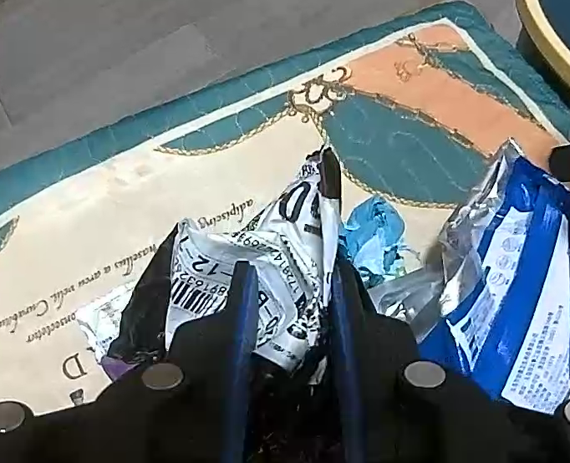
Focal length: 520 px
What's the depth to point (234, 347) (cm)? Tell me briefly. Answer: Point (234, 347) is at a depth of 9.0 centimeters.
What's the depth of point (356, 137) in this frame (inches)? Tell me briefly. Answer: From where the picture was taken, point (356, 137) is about 12.8 inches away.
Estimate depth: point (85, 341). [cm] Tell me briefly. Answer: Point (85, 341) has a depth from the camera of 26.6 centimeters.
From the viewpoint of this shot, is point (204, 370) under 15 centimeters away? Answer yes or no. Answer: Yes
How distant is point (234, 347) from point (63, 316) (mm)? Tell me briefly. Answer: Straight-line distance, point (63, 316) to point (234, 347): 217 millimeters.
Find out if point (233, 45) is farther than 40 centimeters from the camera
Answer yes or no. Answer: Yes
